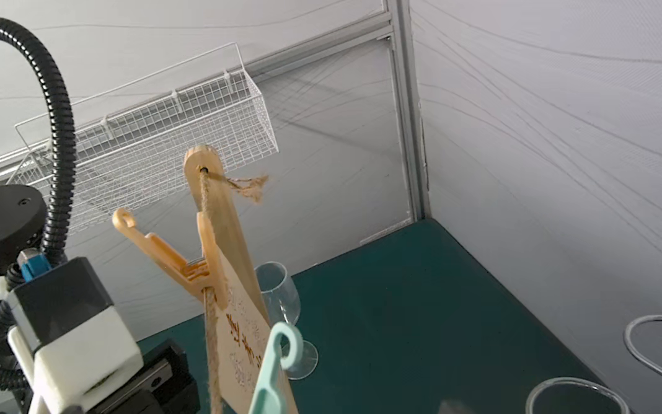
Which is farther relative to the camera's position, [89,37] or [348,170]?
[348,170]

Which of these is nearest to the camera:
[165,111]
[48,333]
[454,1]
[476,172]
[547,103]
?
[48,333]

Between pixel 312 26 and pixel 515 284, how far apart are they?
49.3 centimetres

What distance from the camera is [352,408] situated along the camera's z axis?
630 millimetres

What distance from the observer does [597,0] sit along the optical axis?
415mm

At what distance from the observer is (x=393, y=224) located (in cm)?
91.2

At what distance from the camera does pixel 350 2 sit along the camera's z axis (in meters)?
0.68

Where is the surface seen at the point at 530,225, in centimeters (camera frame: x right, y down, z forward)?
(26.0, 2.2, 62.3)

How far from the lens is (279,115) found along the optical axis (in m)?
0.71

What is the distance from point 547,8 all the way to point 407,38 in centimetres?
27.8

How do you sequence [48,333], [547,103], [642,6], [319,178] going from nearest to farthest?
1. [48,333]
2. [642,6]
3. [547,103]
4. [319,178]

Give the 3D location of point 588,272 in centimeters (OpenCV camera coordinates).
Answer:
(29.5, 7.0, 56.0)

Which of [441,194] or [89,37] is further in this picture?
[441,194]

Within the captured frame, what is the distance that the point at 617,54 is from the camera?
420 mm

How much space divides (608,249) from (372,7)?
1.479 ft

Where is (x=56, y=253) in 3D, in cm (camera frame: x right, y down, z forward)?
(-13.6, 2.1, 18.6)

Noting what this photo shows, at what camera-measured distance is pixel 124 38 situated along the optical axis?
0.56m

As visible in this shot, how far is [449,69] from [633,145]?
0.28 m

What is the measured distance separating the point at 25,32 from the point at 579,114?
1.641ft

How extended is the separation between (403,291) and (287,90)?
0.39m

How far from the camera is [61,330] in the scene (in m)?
0.15

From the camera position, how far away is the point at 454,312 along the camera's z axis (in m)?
0.74

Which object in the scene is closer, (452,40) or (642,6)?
(642,6)
